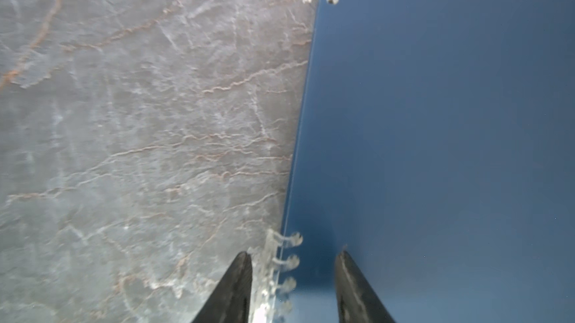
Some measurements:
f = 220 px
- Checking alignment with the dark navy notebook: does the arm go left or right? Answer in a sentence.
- For the dark navy notebook, it's right.
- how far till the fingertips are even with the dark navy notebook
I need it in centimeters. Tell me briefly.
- Looks like 2.2 cm.
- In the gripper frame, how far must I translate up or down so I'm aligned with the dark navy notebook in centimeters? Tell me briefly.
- Target offset 3.0 cm up.
